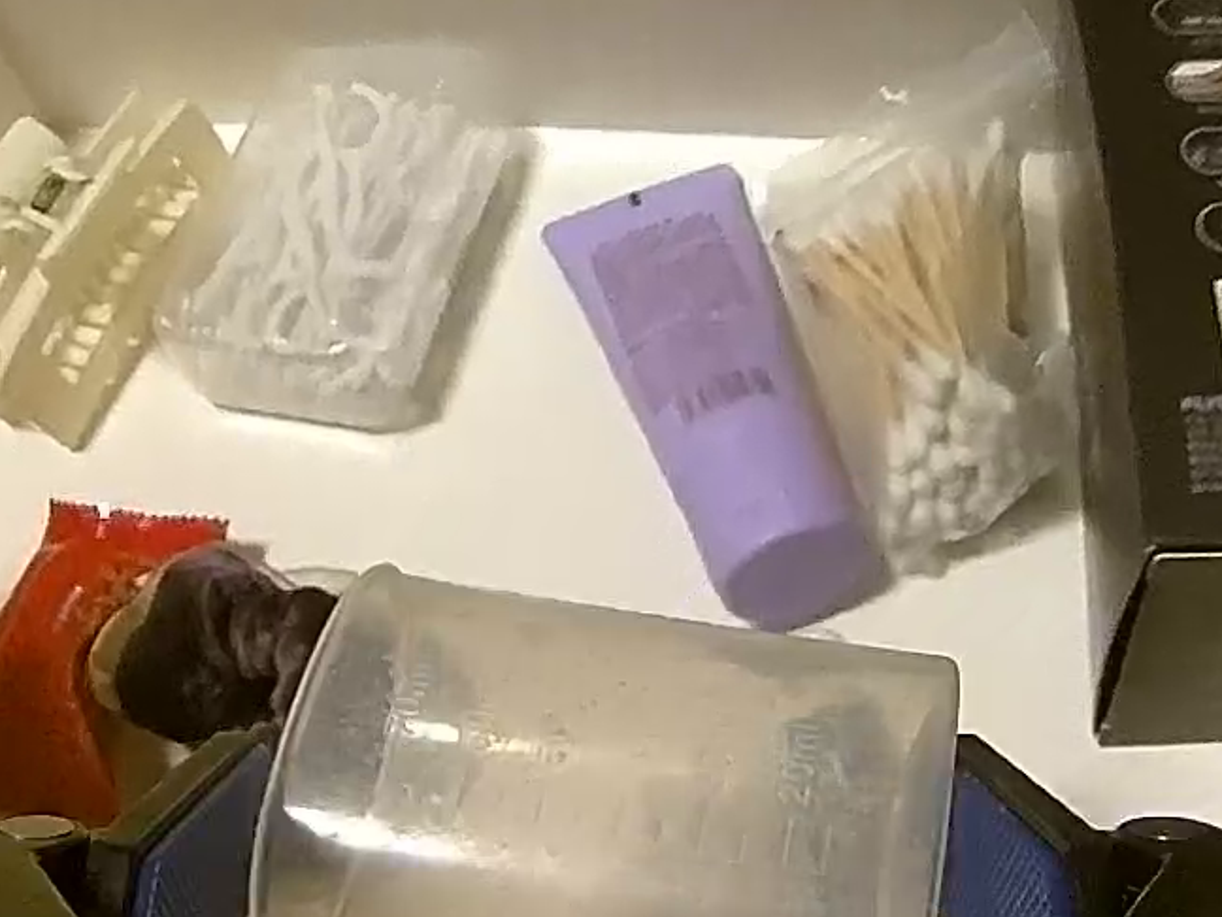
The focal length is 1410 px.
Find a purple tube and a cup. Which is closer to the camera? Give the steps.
Purple tube: pixel (725, 383), depth ~ 26.1 cm
Cup: pixel (602, 827), depth ~ 12.3 cm
Depths: 12.3 < 26.1
Closer to the camera: cup
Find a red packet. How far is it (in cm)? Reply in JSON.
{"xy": [46, 676], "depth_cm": 25.9}
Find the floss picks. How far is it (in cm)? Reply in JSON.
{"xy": [347, 251], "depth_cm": 30.3}
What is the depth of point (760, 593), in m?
0.248
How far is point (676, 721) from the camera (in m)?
0.128
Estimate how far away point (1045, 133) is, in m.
0.270
